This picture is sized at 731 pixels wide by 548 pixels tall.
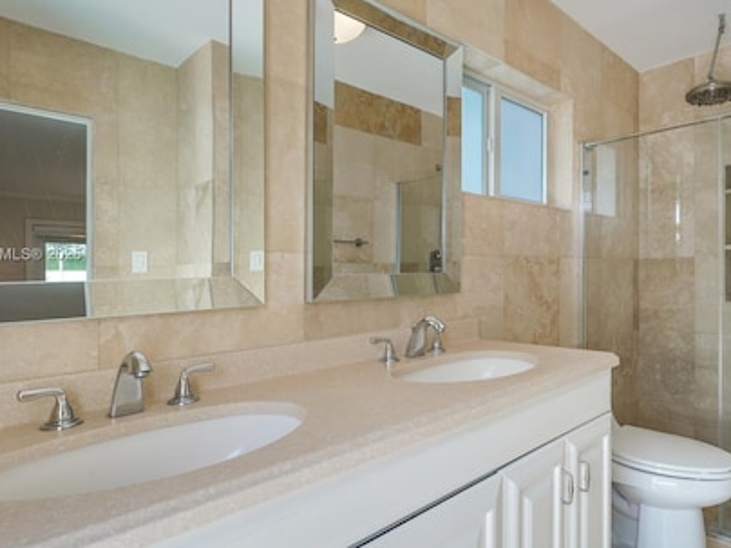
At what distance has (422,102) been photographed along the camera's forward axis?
1.63 m

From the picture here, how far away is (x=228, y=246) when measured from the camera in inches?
46.8

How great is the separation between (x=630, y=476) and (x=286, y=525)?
1.52 metres

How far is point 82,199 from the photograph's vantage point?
102 cm

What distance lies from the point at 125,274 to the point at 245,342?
0.98ft

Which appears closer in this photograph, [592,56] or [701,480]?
[701,480]

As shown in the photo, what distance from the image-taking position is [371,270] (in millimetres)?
1480

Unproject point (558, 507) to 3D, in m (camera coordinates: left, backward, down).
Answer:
(-0.49, -1.20, 0.59)

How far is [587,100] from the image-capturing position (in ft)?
7.70

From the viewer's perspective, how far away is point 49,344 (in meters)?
0.99

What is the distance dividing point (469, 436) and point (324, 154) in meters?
0.82

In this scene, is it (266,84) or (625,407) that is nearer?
(266,84)

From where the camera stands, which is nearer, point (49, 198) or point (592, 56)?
point (49, 198)

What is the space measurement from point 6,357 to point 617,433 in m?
2.01

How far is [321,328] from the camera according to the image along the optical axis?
4.46 feet

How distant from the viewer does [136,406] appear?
3.24 feet

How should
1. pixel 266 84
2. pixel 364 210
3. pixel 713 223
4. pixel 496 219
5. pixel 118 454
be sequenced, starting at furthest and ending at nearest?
pixel 713 223
pixel 496 219
pixel 364 210
pixel 266 84
pixel 118 454

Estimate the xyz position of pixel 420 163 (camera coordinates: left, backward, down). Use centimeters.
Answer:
(-20, -162, -37)

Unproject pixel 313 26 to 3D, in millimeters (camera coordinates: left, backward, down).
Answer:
(129, -1311, -666)

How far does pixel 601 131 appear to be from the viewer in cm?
246

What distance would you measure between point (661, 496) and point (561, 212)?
1239mm

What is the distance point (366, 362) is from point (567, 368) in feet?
1.82

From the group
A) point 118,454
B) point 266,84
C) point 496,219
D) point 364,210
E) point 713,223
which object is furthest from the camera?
point 713,223
